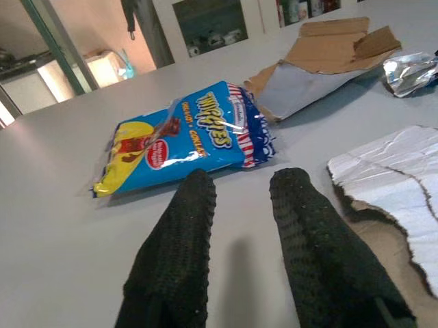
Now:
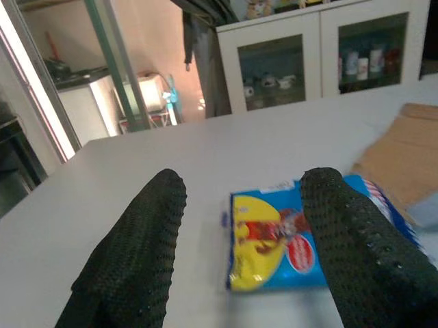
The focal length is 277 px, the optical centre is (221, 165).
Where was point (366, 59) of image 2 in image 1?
[306, 3]
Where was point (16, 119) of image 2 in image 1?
out of view
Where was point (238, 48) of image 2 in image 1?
[173, 5]
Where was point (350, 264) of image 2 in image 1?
on the gripper
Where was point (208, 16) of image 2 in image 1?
out of view
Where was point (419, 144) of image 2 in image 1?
[312, 57]
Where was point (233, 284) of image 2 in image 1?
[98, 191]
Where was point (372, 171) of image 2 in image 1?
[260, 85]
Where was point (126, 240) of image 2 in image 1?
on the gripper
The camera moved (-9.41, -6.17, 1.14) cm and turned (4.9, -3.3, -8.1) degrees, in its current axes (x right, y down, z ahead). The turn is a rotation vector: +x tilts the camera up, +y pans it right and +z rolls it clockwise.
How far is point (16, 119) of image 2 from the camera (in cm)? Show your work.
In image 1: out of view, so can't triangulate
Depth ≈ 117.0 cm
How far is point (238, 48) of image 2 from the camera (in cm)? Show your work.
In image 1: (173, 5)
Lens distortion: small
Without the rotation = (173, 5) rotated by (-4.9, 3.3, 8.1) degrees = (211, 32)
Disparity in x = 211 - 238 = -27 px
Pixels from centre = 211 - 221 = -10 px
Depth = (focal length · move right - pixels from centre · move ahead) / disparity = (277 · (-9.41) - (-10) · 1.14) / (-27) = (-2606.57 - (-11.4)) / (-27) = -2595.17 / (-27) = 96.1 cm
